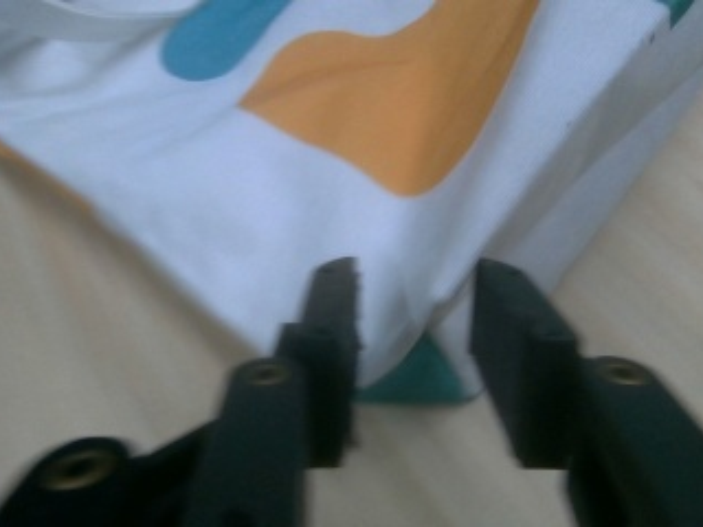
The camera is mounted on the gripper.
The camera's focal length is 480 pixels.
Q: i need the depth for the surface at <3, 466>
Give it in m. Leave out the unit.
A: 0.178
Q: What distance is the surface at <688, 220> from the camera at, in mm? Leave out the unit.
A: 197
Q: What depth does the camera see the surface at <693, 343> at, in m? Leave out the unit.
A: 0.176
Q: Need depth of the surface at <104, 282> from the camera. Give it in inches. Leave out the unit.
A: 8.1
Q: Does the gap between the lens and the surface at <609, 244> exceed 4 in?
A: yes
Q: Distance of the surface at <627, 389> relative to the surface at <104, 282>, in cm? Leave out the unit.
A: 20.1
